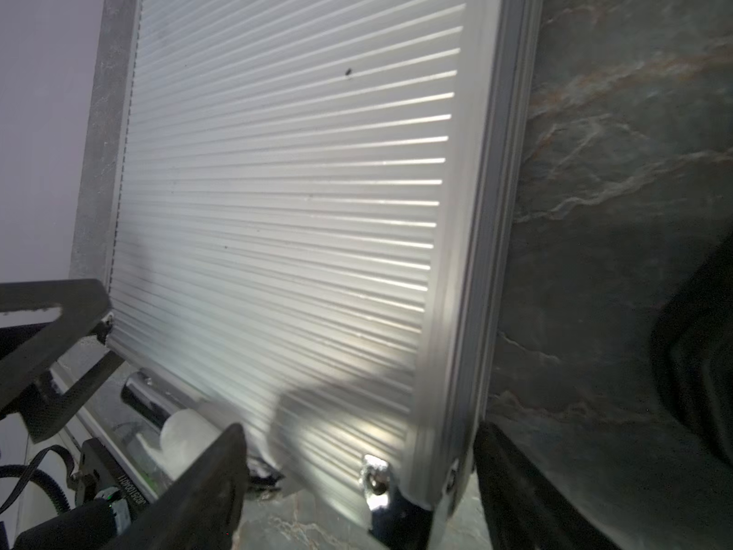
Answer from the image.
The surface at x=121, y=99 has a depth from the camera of 33.7 centimeters.
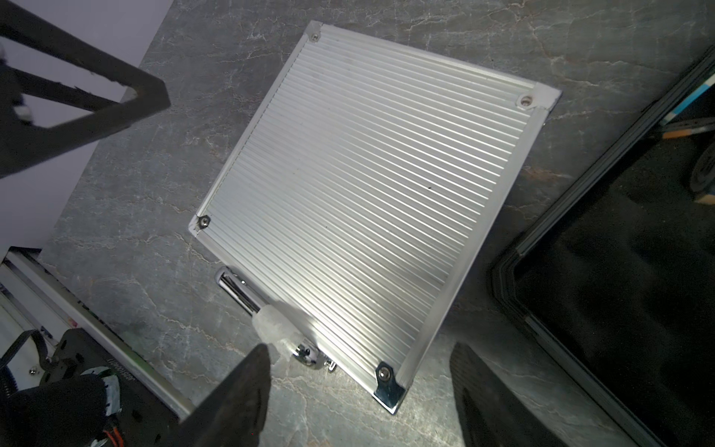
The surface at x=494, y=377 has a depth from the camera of 7.4 centimeters.
